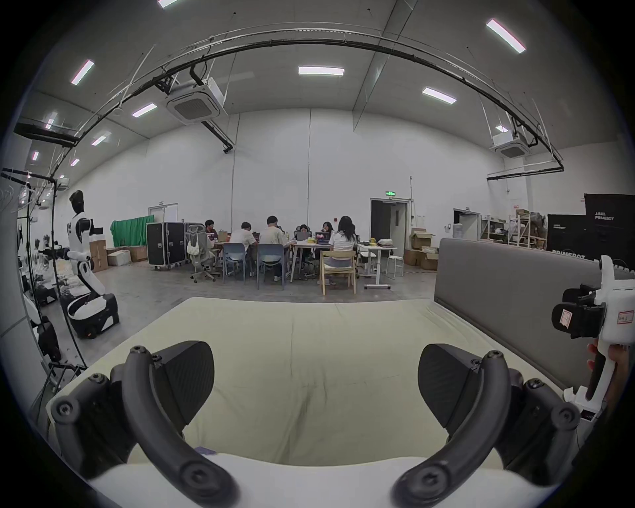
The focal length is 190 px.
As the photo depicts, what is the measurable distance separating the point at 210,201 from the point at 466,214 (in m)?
10.591

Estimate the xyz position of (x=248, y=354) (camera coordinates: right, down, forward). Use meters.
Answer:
(-0.304, 0.435, 0.718)

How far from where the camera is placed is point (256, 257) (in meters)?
3.437

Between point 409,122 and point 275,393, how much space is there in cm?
853.2

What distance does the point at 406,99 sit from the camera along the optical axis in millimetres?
4302

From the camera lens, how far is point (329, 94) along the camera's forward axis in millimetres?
4615

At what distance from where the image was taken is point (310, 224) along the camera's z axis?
6017 mm

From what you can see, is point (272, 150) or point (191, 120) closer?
point (191, 120)

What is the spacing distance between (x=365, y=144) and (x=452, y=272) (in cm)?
614.1

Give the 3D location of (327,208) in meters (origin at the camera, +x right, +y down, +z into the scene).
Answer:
(0.325, -1.521, 5.978)

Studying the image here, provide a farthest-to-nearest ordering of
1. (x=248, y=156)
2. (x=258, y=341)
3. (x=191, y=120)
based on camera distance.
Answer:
(x=248, y=156) → (x=191, y=120) → (x=258, y=341)

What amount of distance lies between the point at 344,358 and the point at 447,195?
7921 mm

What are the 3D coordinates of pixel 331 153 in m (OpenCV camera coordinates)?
(0.469, -3.406, 5.728)

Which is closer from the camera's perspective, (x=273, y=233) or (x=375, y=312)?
(x=375, y=312)

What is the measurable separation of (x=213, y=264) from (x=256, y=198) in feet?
9.582

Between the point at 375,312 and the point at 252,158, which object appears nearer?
the point at 375,312

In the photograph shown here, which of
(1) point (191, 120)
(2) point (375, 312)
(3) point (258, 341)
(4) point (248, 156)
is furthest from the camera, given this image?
(4) point (248, 156)

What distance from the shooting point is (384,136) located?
18.694ft

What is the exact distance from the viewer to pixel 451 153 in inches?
231.16

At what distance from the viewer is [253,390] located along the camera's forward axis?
0.517 metres

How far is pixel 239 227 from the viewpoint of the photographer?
19.400 ft

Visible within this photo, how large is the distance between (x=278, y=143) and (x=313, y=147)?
46.08 inches

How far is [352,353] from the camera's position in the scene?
2.485 ft
